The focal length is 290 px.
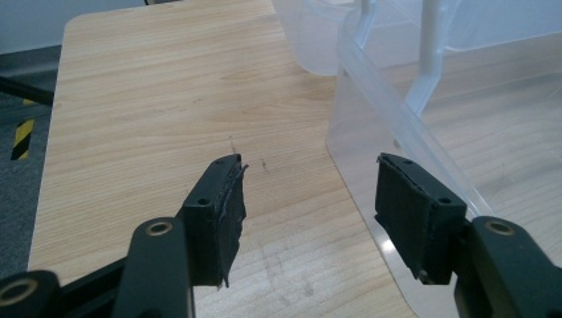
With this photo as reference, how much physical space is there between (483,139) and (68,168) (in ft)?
1.17

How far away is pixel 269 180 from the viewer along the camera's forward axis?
229mm

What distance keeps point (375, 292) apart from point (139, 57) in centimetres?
32.3

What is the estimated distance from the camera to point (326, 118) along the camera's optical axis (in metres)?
0.27

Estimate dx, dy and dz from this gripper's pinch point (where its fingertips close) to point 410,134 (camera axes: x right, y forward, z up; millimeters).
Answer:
(48, 15, 18)

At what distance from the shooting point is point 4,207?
2.769 feet

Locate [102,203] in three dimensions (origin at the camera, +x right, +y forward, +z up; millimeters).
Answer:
(-134, 214, -34)

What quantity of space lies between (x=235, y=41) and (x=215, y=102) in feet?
0.34

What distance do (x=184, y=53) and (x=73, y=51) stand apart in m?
0.12

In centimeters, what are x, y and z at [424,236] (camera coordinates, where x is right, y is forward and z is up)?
(3.8, 7.6, -2.1)

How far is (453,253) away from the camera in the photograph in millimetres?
74

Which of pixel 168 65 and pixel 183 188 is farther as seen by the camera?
pixel 168 65

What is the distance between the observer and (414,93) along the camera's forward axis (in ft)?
0.44

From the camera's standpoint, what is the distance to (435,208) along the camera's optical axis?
72 mm

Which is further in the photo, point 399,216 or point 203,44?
point 203,44

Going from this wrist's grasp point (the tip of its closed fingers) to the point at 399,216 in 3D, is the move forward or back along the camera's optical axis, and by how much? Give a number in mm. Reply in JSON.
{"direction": "back", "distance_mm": 25}

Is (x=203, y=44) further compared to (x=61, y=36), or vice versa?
(x=61, y=36)

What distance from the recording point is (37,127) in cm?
102.2

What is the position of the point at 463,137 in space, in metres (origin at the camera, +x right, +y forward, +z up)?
(0.164, 0.258, 0.019)

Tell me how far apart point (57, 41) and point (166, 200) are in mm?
1377

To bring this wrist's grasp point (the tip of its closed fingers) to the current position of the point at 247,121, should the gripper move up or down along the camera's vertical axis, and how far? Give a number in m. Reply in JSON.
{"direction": "up", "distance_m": 0.042}

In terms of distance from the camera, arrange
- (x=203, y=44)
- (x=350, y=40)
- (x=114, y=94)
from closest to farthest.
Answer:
(x=350, y=40) < (x=114, y=94) < (x=203, y=44)

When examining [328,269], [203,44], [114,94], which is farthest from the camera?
[203,44]

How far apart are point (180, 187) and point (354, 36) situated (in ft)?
0.54

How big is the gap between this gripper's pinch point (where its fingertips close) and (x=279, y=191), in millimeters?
112

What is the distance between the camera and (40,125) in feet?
3.38

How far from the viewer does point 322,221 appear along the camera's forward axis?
209mm
